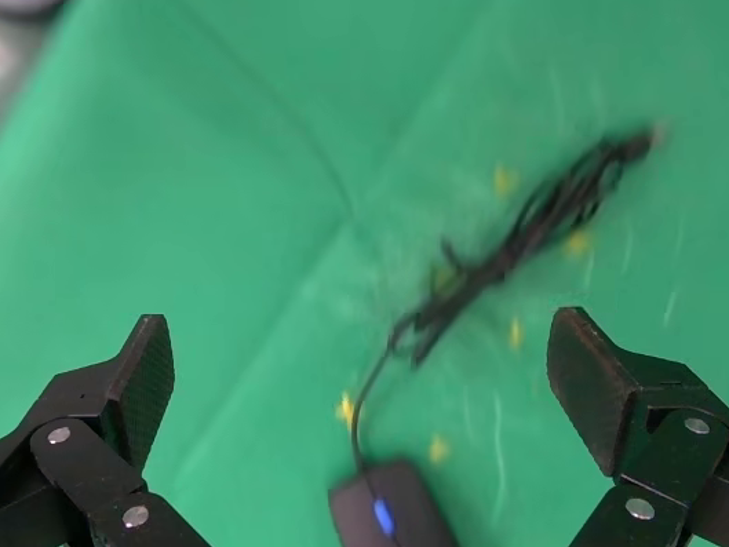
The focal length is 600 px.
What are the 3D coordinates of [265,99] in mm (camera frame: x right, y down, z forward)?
(-46, -80, 279)

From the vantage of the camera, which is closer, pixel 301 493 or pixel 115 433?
pixel 115 433

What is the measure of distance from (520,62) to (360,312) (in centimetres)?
14.4

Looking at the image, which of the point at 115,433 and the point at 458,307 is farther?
the point at 458,307

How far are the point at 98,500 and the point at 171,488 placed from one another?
25.1cm

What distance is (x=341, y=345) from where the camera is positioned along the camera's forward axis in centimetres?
31.0

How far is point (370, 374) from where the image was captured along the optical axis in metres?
0.317

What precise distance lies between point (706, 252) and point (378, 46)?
0.210m

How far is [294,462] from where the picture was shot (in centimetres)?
31.9

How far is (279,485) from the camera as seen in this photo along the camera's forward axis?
1.050 ft

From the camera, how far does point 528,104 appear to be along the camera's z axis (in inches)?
11.97

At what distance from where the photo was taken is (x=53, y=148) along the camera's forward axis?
0.868 feet

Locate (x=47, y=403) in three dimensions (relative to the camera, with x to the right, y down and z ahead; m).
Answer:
(-0.058, 0.024, 0.105)

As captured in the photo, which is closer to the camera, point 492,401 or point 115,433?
point 115,433

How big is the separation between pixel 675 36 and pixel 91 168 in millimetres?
291

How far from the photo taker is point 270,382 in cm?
30.7

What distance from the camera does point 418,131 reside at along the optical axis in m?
0.295

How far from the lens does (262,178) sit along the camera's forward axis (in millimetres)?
286

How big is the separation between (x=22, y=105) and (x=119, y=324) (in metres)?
0.108

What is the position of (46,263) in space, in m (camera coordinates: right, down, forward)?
(-0.151, -0.005, 0.274)

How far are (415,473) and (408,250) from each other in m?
0.123
